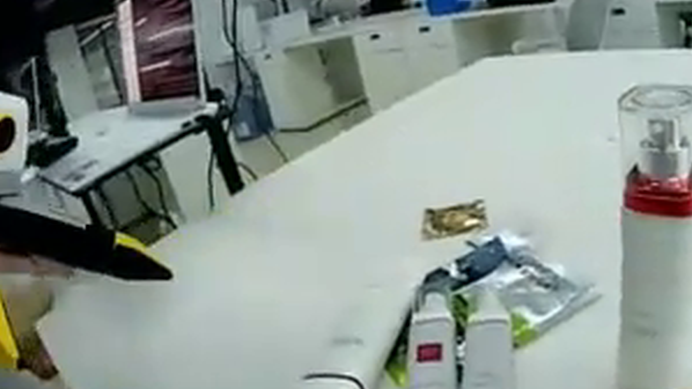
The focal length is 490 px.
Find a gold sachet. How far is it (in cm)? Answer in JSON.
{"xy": [454, 221], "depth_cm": 48.6}
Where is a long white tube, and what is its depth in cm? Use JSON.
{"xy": [346, 364], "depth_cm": 28.7}
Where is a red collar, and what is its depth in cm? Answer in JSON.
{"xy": [665, 195], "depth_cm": 18.8}
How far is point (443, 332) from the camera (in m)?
0.293
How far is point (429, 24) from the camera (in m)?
2.796
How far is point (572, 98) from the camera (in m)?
0.778
